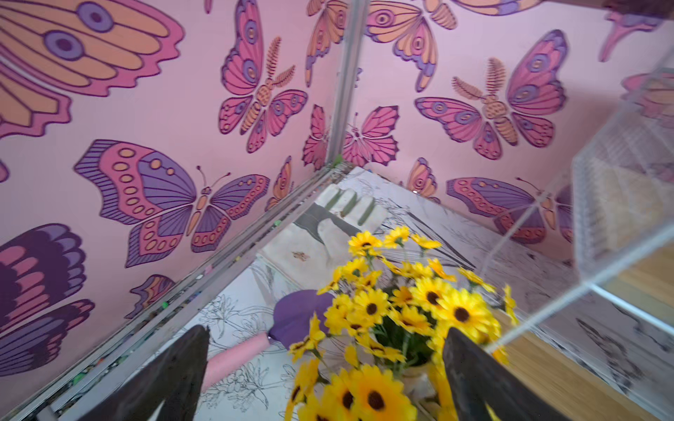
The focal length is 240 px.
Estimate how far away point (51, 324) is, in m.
0.259
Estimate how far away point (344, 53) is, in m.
0.534
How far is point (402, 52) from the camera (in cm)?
50.0
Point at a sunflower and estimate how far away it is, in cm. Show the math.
Pixel: (363, 243)
Opposite edges: (349, 244), (382, 243)
Span in pixels = √((382 − 349)² + (244 − 243)²) = 33 px
Physical span ≈ 3.9 cm
Distance = focal length × physical span / span in pixels = 240 × 3.9 / 33 = 28.4 cm
